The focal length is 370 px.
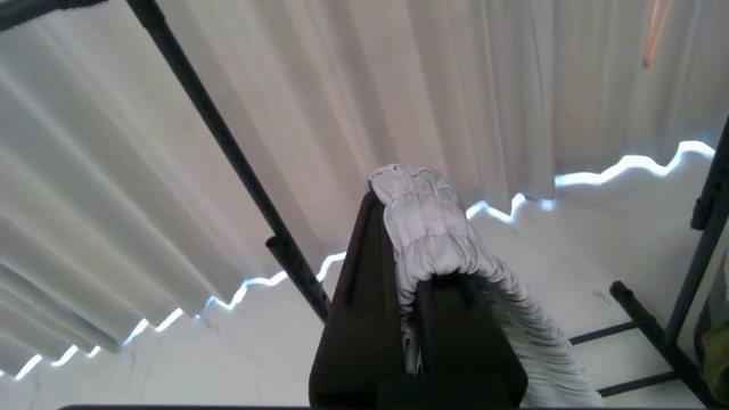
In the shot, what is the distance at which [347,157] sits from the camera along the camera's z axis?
1.304 metres

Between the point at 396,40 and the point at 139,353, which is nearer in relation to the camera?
the point at 396,40

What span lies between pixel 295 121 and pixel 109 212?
28.87 inches

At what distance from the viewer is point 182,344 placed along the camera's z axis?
59.28 inches

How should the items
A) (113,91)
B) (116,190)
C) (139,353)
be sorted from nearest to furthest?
1. (113,91)
2. (116,190)
3. (139,353)

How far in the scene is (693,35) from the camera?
1.139 metres

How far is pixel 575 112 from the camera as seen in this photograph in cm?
128.3

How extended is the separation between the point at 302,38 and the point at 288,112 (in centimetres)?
23.0

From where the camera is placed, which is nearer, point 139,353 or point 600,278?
point 600,278

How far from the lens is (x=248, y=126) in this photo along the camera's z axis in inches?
46.82

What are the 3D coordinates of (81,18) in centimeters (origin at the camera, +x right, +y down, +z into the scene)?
(-71.7, -47.8, 92.2)

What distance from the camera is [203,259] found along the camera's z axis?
148.6cm

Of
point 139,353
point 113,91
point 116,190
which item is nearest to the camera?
point 113,91

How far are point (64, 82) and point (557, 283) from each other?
1609 millimetres

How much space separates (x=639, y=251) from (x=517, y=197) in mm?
435

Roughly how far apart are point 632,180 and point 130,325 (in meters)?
2.166

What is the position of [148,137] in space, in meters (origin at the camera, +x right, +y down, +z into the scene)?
(-0.673, -0.218, 1.144)

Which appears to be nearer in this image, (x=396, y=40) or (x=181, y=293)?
(x=396, y=40)

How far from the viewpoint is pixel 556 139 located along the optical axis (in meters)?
1.322

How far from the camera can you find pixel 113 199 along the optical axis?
1.253 m

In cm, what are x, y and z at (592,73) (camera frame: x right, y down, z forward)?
(74.9, -43.7, 119.7)

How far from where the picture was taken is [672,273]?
3.618 feet

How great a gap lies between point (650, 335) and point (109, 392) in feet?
6.108
